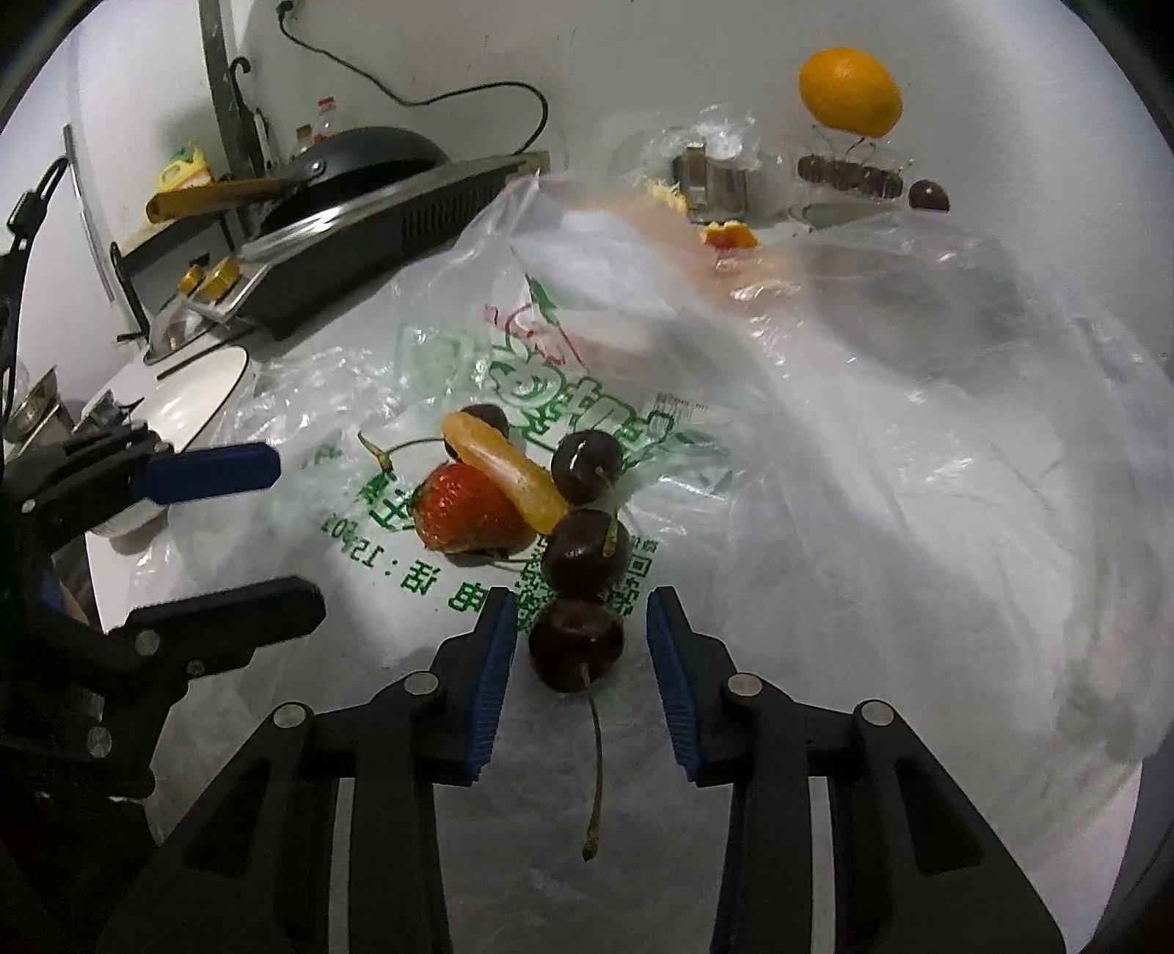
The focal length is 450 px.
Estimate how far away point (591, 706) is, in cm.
11.9
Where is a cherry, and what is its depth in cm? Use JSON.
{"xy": [577, 650], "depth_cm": 11.1}
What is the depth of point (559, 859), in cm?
8.8
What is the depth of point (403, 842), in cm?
4.2
